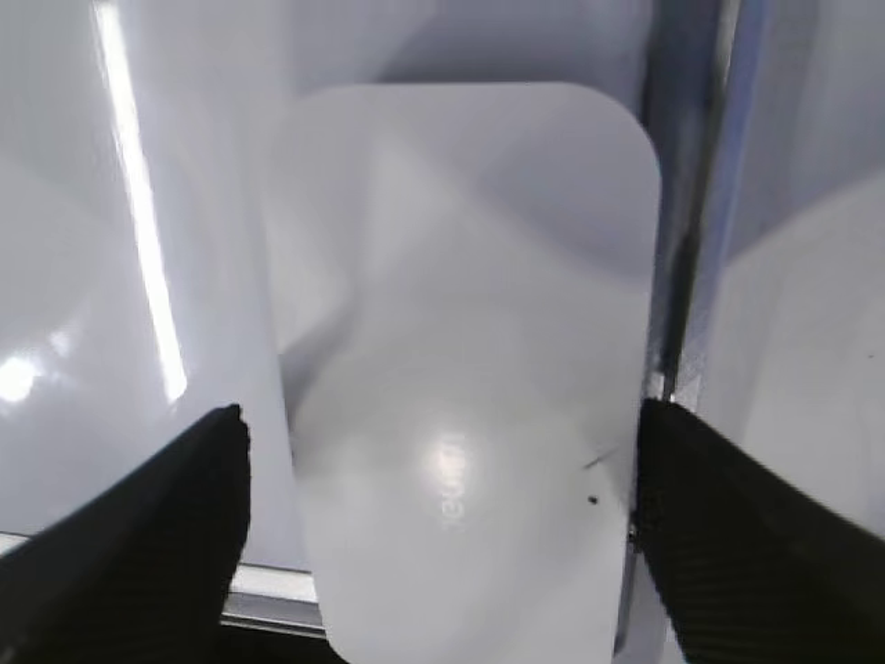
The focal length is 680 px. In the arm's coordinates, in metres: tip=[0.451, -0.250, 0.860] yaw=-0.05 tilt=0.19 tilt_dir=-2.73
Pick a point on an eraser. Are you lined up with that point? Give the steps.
Eraser: at (470, 320)
Going straight down, the gripper lands at: (439, 449)
Offset right in the image ≈ 0.005 m
Offset up in the image ≈ 0.028 m
Image right, in the arm's axes = (cos(yaw), sin(yaw)) = (cos(-0.05), sin(-0.05)) = (0.999, -0.050)
Image up, in the arm's axes = (-sin(yaw), cos(yaw)) = (0.050, 0.999)
Move = offset right * image right + offset up * image up = 0.005 * (0.999, -0.050) + 0.028 * (0.050, 0.999) = (0.006, 0.028) m
Goal = tip + move = (0.451, -0.250) + (0.006, 0.028) = (0.457, -0.222) m
Length of the move = sqrt(0.006^2 + 0.028^2) = 0.029 m
Lined up (within 0.02 m)? 0.029 >= 0.02, so no
